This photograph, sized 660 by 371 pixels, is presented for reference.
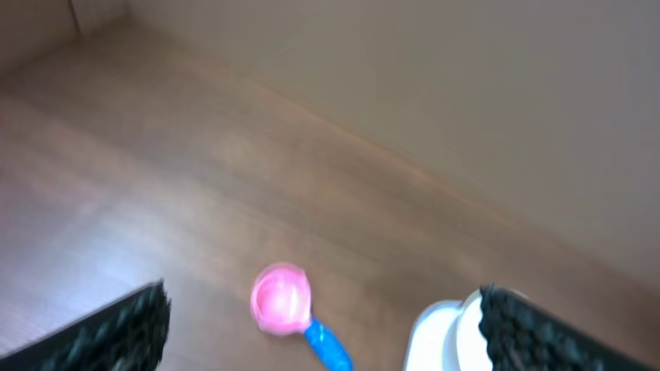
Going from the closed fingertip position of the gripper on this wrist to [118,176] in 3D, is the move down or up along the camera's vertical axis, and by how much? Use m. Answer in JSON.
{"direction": "up", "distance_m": 0.047}

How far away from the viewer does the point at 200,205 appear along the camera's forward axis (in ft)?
1.576

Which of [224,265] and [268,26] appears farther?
[268,26]

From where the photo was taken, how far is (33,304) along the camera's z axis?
35.8 cm

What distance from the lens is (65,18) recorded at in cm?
52.4

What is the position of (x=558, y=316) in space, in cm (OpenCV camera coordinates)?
(39.6, 22.8, 57.6)

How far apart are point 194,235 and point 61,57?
38.8 cm

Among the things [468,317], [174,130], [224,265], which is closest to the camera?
[468,317]

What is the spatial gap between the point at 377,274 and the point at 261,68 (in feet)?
1.398

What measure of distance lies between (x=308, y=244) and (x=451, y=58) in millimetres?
346

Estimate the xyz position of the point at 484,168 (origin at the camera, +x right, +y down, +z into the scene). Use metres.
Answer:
(0.279, -0.032, 0.608)

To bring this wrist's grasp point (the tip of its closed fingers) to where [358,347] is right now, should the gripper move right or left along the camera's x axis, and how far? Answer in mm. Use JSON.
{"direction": "right", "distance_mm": 37}

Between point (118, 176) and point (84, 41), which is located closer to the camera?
point (118, 176)

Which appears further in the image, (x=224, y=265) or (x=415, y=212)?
(x=415, y=212)

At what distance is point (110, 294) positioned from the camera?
38.6cm

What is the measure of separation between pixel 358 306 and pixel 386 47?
388mm

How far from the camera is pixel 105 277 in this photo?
39.3 cm

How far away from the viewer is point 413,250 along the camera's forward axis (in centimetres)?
55.4

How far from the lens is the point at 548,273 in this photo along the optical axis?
623 mm

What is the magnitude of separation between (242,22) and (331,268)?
0.437 m

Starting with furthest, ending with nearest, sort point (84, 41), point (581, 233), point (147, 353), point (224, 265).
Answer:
point (581, 233), point (84, 41), point (224, 265), point (147, 353)

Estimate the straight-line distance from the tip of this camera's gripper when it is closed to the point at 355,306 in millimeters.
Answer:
401

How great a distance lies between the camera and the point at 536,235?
26.39 inches

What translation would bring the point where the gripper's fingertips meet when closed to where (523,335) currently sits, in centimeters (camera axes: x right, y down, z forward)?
(4.6, 0.2, -1.7)

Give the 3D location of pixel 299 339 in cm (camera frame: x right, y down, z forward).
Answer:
(-4.0, 19.5, 42.4)

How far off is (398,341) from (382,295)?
6.6 centimetres

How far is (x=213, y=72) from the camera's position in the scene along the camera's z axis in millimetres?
635
